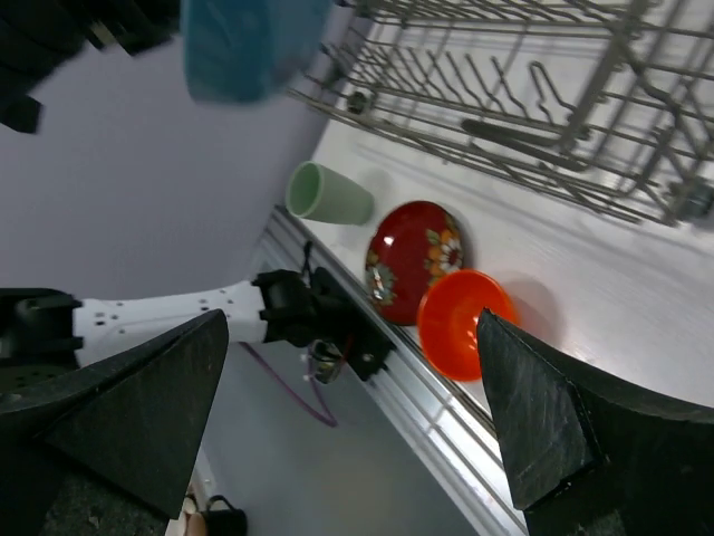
### Please say which way the small blue bowl at column 247, row 47 must be moved horizontally for it to be centred in this photo.
Right

### I'm trying to figure out the layout here. Is the red floral-patterned bowl at column 415, row 246 on the left or the right of the small blue bowl at column 247, row 47 in the photo?
Right

### Depth relative to the camera, the red floral-patterned bowl at column 415, row 246 vs the small blue bowl at column 247, row 47: closer or farther?
Farther

### Is the red floral-patterned bowl at column 415, row 246 down or up from the small blue bowl at column 247, row 47, going by the image?
Down

